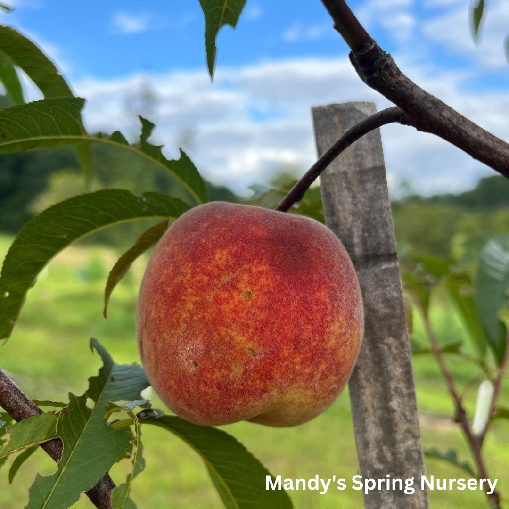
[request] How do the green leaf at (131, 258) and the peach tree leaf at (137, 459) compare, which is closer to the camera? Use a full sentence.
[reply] Of the green leaf at (131, 258) and the peach tree leaf at (137, 459), the lower depth value goes to the peach tree leaf.
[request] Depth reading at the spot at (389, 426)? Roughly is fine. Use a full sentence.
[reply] The spot at (389, 426) sits 30 centimeters from the camera.
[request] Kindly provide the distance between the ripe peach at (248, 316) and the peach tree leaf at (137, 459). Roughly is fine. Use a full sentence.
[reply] The segment joining the ripe peach at (248, 316) and the peach tree leaf at (137, 459) has a length of 6 centimeters.
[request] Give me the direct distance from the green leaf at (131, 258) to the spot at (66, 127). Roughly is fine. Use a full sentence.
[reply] As the crow flies, the green leaf at (131, 258) to the spot at (66, 127) is 6 centimeters.
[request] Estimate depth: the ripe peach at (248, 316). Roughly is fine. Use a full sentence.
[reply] The scene depth at the ripe peach at (248, 316) is 24 centimeters.
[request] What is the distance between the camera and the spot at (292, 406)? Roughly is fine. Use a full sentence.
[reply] Looking through the camera, the spot at (292, 406) is about 25 centimeters away.
